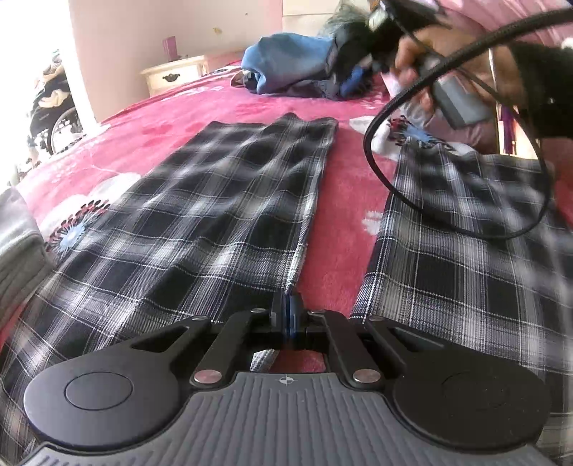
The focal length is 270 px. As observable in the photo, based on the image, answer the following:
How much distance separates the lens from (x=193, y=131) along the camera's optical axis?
415 mm

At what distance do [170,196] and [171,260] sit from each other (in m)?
0.09

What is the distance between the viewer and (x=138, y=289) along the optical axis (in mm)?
165

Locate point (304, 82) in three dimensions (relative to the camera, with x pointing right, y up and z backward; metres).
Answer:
(0.034, 0.318, -0.494)

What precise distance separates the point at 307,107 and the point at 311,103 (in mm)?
35

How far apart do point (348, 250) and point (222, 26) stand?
5.769 ft

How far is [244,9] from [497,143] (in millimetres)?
1580

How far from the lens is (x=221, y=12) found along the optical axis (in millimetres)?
1195

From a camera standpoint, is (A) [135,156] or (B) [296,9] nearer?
(A) [135,156]

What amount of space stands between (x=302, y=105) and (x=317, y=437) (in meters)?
0.50

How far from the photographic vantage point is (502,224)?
18.1 cm

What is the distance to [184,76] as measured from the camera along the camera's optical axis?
3.846 feet

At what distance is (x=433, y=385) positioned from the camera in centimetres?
5.2

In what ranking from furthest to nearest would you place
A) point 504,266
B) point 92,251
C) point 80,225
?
point 80,225 > point 92,251 > point 504,266

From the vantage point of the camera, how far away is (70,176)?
35.9cm

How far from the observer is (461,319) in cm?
13.0

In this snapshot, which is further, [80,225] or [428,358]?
[80,225]

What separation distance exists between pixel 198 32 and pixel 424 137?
1752mm

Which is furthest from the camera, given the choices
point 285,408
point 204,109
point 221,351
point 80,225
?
point 204,109

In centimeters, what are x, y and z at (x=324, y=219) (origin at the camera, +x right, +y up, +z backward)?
(2.8, 1.3, -21.2)

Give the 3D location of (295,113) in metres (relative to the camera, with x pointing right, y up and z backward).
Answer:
(0.013, 0.209, -0.424)

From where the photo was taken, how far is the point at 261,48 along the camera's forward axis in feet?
1.61
